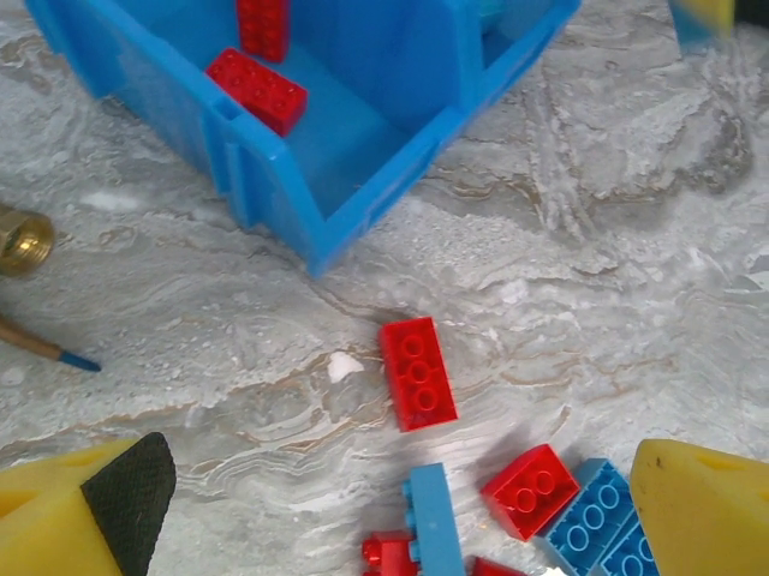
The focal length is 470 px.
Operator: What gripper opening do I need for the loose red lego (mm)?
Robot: A gripper closing on the loose red lego needs an opening of about 36 mm.
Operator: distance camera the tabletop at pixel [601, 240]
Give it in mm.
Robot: The estimated depth of the tabletop from the camera is 368 mm.
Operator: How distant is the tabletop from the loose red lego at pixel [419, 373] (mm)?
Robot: The loose red lego and the tabletop sit about 192 mm from each other.
